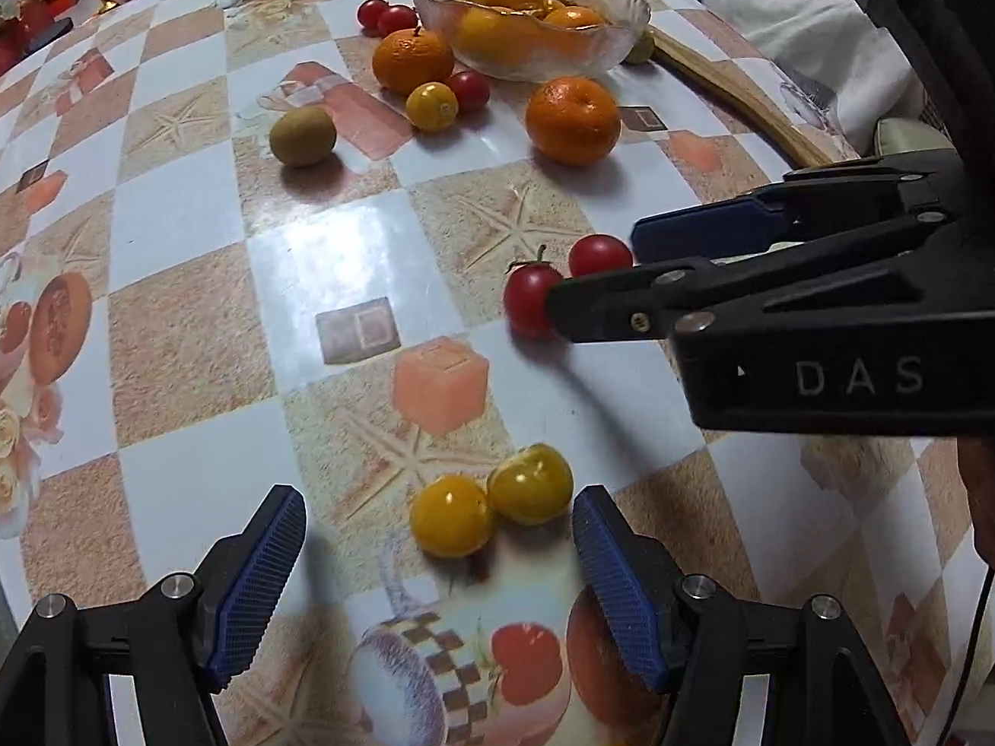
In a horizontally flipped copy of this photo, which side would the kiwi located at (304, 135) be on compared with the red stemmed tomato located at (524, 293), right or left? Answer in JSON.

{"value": "right"}

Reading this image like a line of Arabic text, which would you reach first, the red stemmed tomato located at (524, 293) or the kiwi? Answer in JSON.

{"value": "the red stemmed tomato"}

